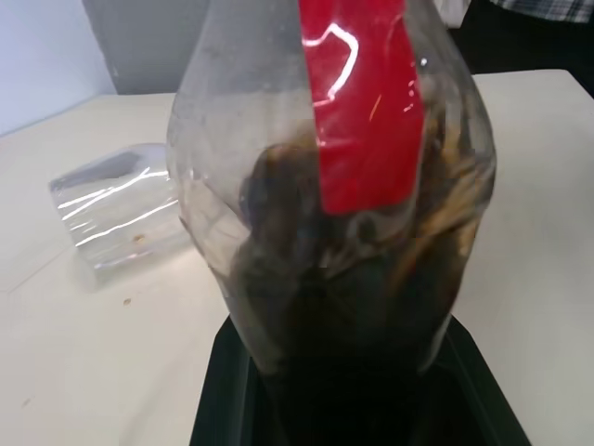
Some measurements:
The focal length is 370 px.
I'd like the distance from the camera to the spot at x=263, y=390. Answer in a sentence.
The z-distance from the camera to the spot at x=263, y=390 is 6.2 cm.
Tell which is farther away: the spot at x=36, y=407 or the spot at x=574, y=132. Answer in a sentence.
Checking the spot at x=36, y=407 against the spot at x=574, y=132, the farther from the camera turns out to be the spot at x=574, y=132.
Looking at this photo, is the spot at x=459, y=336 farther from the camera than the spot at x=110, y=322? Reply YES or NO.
NO
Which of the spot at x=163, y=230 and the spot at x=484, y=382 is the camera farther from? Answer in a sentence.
Looking at the spot at x=163, y=230 and the spot at x=484, y=382, the one further back is the spot at x=163, y=230.
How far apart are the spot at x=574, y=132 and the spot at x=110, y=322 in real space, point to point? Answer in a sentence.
From the spot at x=574, y=132 to the spot at x=110, y=322 it is 39.3 cm.
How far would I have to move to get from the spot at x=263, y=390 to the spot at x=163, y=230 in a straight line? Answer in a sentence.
The 3D distance between the spot at x=263, y=390 and the spot at x=163, y=230 comes to 20.0 cm.
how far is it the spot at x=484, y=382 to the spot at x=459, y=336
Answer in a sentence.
distance from the spot at x=484, y=382 to the spot at x=459, y=336 is roughly 1.0 cm
